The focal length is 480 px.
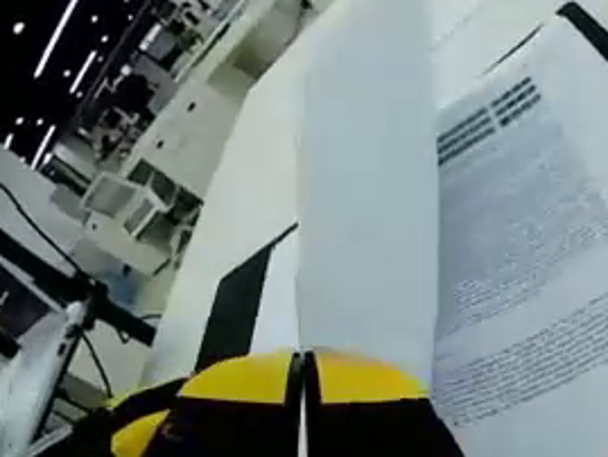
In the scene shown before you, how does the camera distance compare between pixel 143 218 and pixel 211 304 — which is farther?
pixel 143 218

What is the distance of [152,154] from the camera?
2.887m

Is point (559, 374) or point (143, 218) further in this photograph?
point (143, 218)

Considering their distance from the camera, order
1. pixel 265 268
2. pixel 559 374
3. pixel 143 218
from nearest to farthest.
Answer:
pixel 559 374
pixel 265 268
pixel 143 218

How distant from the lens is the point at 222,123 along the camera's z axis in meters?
2.666

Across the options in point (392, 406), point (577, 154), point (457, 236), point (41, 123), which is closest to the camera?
point (392, 406)

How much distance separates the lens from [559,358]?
0.181 metres

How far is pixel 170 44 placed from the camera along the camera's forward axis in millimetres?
5497

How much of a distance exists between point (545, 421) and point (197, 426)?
0.514ft

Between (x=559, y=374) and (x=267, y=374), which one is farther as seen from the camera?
(x=559, y=374)

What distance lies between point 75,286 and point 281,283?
369 millimetres

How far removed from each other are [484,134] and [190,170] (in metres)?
2.758

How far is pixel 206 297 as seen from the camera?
1.943 feet

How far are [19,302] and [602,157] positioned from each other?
2.121 feet

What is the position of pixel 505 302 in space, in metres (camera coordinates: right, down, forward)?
(0.100, 0.040, 0.224)

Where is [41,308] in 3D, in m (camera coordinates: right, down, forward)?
(-0.323, 0.112, 0.529)

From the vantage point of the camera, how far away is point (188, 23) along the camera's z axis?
5442mm

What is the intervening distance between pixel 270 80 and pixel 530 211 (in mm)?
901

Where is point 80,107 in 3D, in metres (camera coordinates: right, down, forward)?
(-2.849, -1.455, 5.448)

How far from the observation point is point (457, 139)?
0.332 m

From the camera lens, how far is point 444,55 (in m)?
0.438

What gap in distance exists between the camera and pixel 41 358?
0.537 meters

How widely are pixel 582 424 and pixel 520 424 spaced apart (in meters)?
0.029
